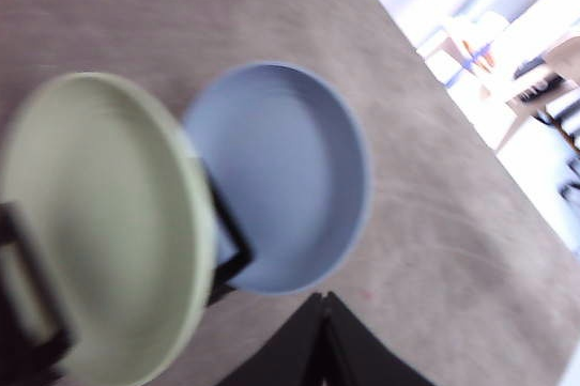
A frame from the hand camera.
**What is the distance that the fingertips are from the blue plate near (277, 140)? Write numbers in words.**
three hundred thirteen millimetres

